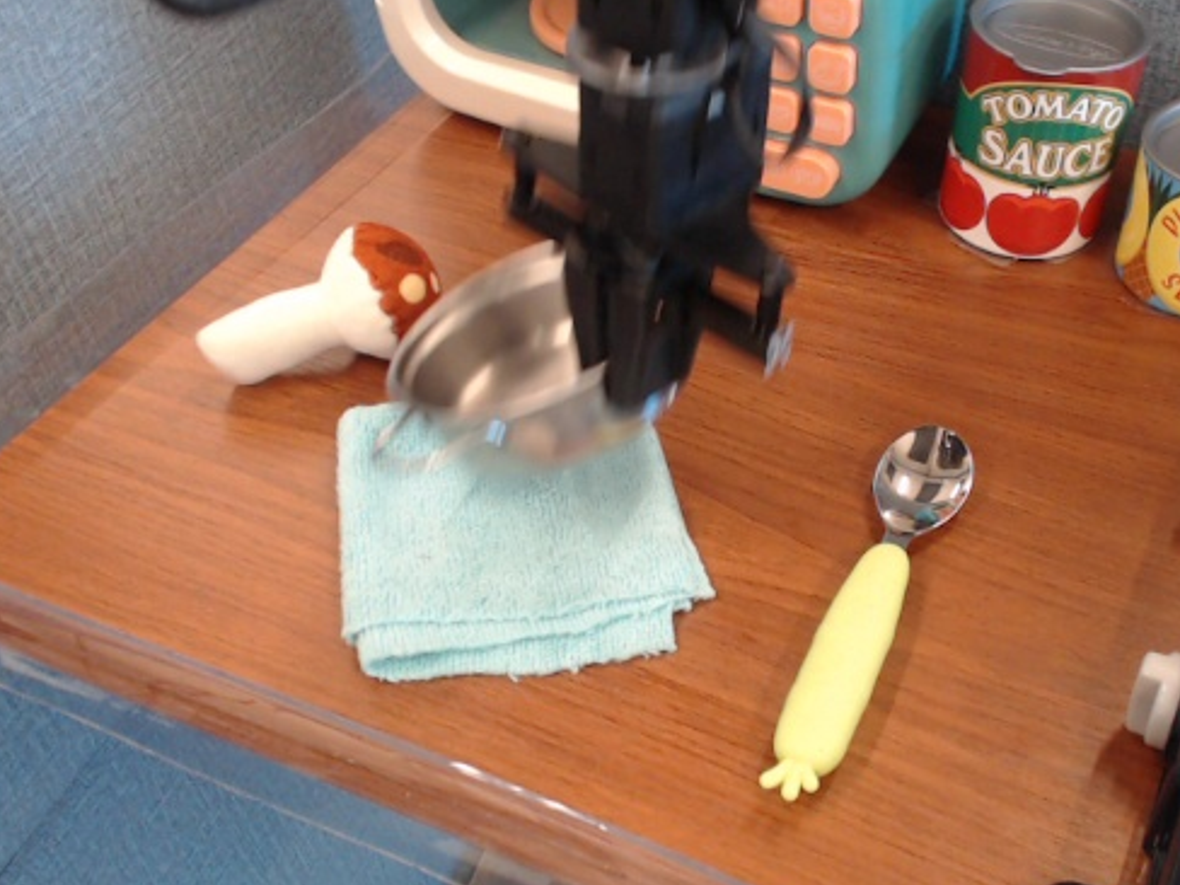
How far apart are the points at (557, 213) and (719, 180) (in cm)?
5.4
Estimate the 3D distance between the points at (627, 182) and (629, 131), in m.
0.015
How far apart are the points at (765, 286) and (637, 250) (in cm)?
5.4
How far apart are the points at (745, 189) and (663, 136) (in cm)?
4.3
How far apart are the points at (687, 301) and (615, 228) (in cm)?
2.7
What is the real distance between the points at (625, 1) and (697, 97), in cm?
3.1
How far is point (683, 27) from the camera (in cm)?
34.6
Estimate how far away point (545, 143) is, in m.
0.411
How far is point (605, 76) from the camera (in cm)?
35.0
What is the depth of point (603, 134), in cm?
37.5
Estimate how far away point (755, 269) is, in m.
0.375
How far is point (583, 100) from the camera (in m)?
0.373
